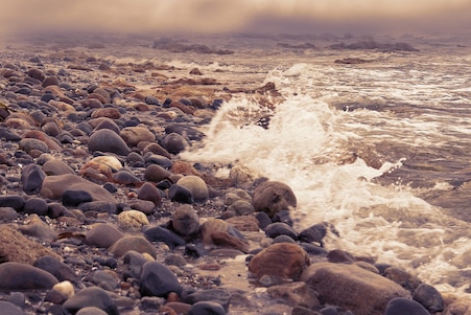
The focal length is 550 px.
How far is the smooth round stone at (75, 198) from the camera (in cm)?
466.4
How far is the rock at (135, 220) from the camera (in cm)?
446.5
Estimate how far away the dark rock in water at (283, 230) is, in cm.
486.7
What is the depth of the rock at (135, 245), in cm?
375.0
